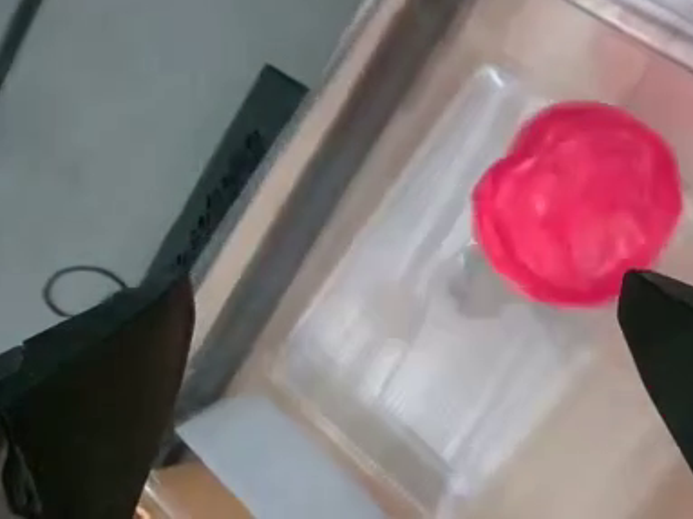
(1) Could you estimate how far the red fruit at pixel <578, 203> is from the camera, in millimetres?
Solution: About 207 millimetres
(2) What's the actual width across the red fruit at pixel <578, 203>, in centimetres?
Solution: About 6.5 centimetres
